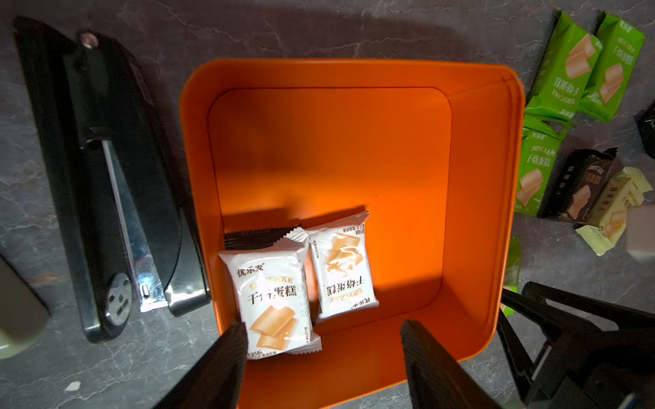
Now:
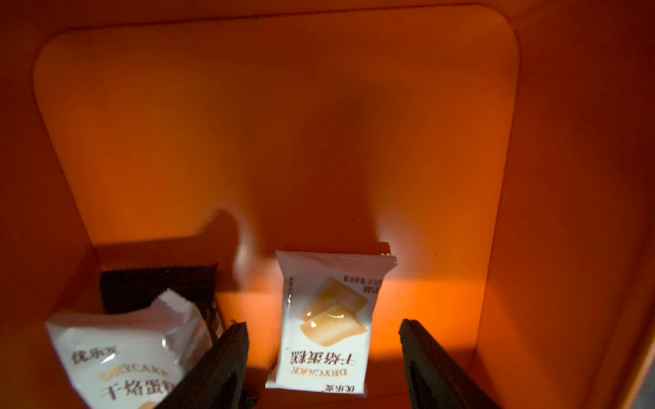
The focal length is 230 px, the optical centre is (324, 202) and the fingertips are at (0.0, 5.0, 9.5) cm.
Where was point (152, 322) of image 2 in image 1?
[287, 247]
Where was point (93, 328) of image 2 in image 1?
[251, 253]
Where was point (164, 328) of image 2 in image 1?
[295, 248]
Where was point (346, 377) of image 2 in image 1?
[362, 293]
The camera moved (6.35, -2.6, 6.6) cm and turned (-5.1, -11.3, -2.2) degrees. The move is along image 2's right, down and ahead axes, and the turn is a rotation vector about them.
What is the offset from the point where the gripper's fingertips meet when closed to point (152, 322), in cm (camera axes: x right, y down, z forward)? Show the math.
Match in image 1: (287, 247)
Lens distortion: small
With the camera's turn undone = (287, 247) rotated by (5.1, 11.3, 2.2) degrees = (332, 225)
Parallax in x = 332 − 152 = 180 px
Pixels from centre = 332 − 324 = 8 px
Depth = (focal length × move right − pixels from centre × move ahead) / parallax = (230 × 6.35 − 8 × 6.6) / 180 = (1460.5 − 52.8) / 180 = 1407.7 / 180 = 7.8 cm
Right of the camera ≈ -5.9 cm
Down from the camera ≈ 3.8 cm
From the fingertips = (right, down, depth) − fingertips = (-5.9, 3.8, 7.8) − (0.0, 5.0, 9.5) = (-5.9, -1.2, -1.7) cm
Is that point where the fingertips would close? no
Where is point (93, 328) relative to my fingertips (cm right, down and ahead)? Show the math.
Match in image 1: (251, 253)
Lens distortion: small
With the camera's turn undone = (251, 253) rotated by (5.1, 11.3, 2.2) degrees = (298, 228)
Parallax in x = 298 − 93 = 205 px
Pixels from centre = 298 − 324 = -26 px
Depth = (focal length × move right − pixels from centre × move ahead) / parallax = (230 × 6.35 − (-26) × 6.6) / 205 = (1460.5 − (-171.6)) / 205 = 1632.1 / 205 = 8.0 cm
Right of the camera ≈ -8.1 cm
Down from the camera ≈ 4.1 cm
From the fingertips = (right, down, depth) − fingertips = (-8.1, 4.1, 8.0) − (0.0, 5.0, 9.5) = (-8.1, -0.9, -1.5) cm
Is that point where the fingertips would close? no
